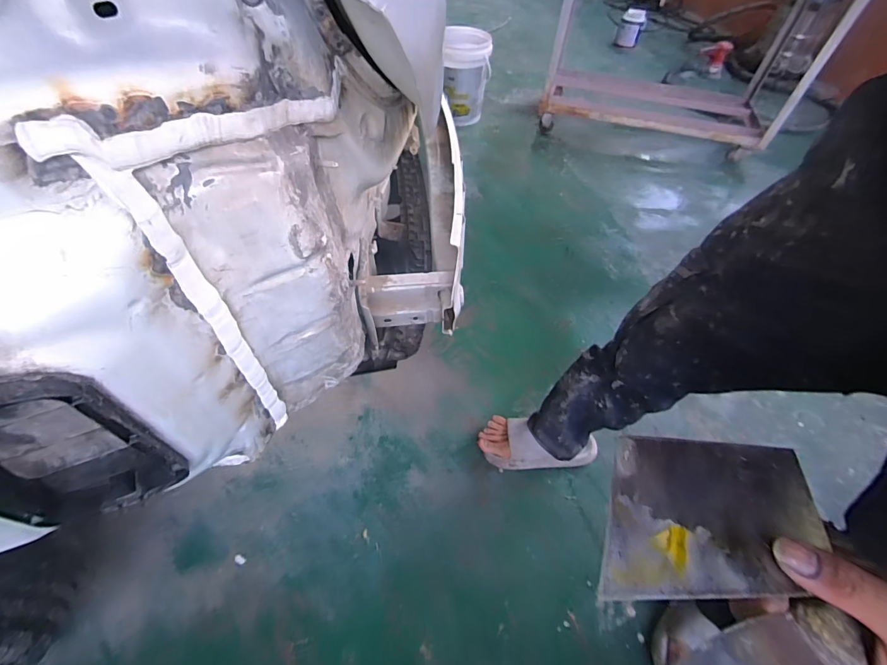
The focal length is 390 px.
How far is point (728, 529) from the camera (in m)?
0.205
